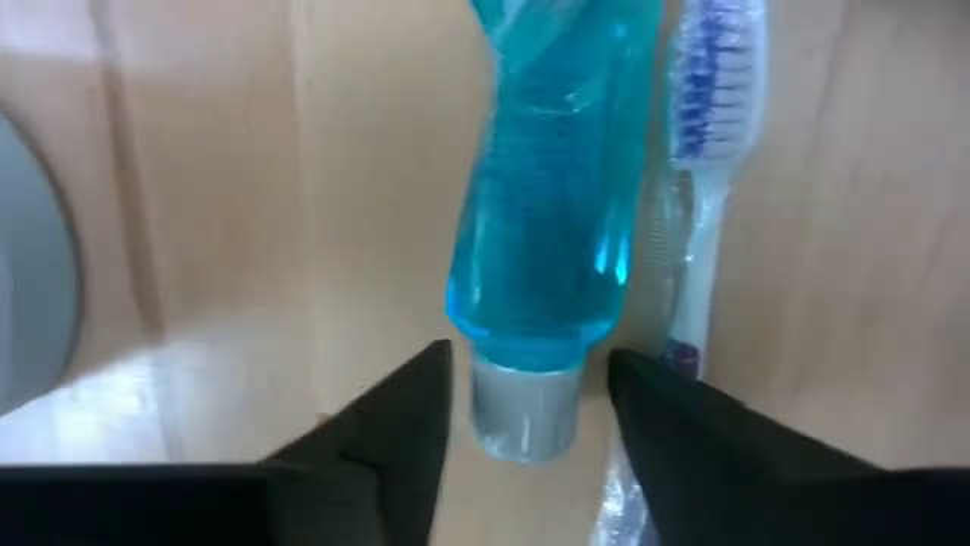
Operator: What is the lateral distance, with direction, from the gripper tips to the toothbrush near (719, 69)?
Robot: right: 26 millimeters
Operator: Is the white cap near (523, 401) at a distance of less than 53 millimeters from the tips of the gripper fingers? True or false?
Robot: true
